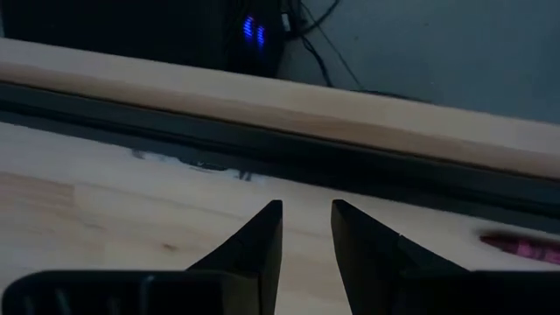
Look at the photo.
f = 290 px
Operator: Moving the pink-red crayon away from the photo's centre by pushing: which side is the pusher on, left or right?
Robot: Left.
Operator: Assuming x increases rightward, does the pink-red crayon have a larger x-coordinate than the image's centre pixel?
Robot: Yes.
